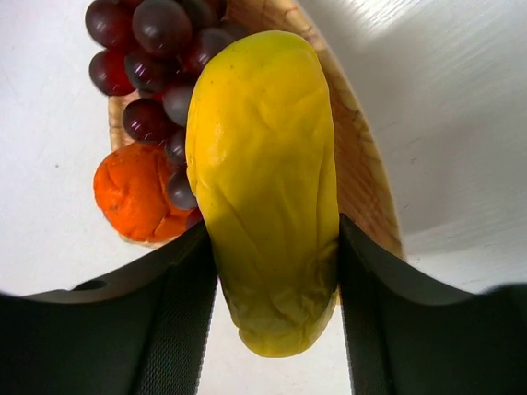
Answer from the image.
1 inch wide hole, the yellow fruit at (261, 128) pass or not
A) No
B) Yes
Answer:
A
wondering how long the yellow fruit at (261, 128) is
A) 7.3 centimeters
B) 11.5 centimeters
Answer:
B
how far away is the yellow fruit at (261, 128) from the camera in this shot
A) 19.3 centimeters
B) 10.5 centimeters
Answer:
B
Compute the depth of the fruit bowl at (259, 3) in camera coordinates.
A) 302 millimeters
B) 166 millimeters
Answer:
B
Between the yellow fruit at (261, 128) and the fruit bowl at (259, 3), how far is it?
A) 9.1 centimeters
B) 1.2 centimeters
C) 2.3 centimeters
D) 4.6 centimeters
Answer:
A
